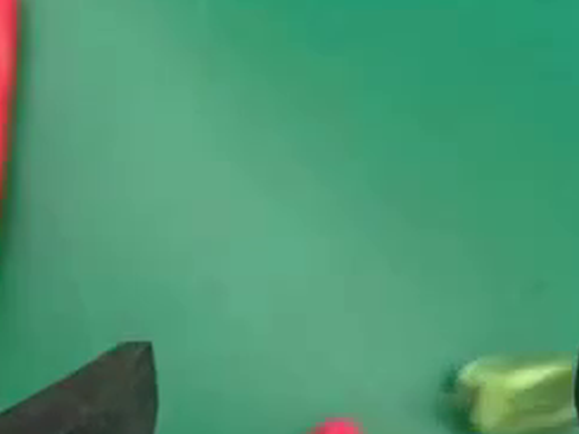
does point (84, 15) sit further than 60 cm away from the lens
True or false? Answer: false
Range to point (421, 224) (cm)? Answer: 24.9 cm
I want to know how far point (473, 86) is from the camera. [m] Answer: 0.266 m
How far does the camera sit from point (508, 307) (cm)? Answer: 24.2 cm
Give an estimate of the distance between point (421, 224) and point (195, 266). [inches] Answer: 2.9 in
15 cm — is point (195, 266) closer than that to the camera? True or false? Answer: false
